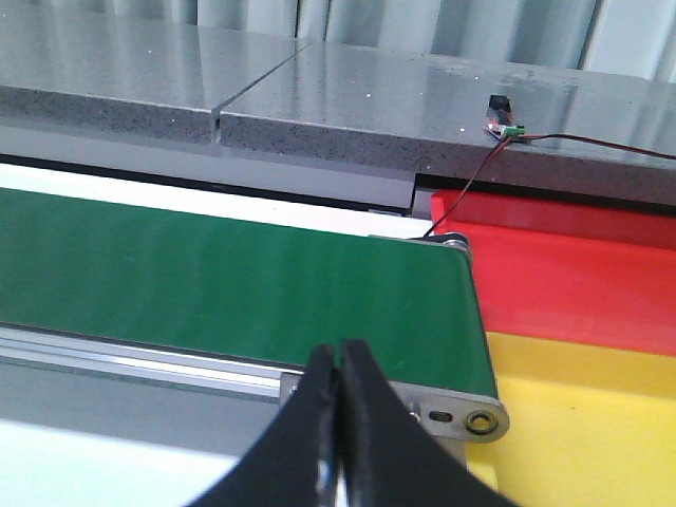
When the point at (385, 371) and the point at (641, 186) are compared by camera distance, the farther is the point at (641, 186).
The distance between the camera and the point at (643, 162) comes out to 53.1 cm.
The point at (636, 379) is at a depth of 36.1 cm.
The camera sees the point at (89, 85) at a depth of 59.9 cm.
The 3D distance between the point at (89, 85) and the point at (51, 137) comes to 7.4 cm.
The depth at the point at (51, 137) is 60.0 cm.
